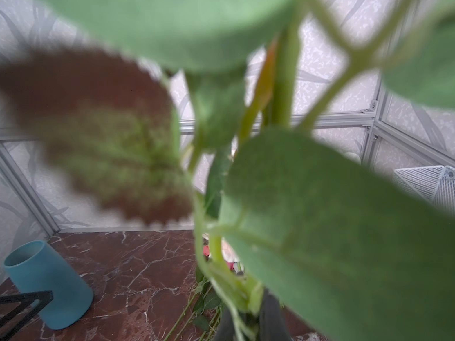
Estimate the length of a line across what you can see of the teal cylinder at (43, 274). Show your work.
Physical size ≈ 22.1 cm
Endpoints: (20, 246), (78, 318)
Size in pixels = √((78 - 20)² + (318 - 246)²) = 92 px
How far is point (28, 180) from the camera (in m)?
0.717
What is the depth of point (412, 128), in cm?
46.8
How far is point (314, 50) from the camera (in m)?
0.518
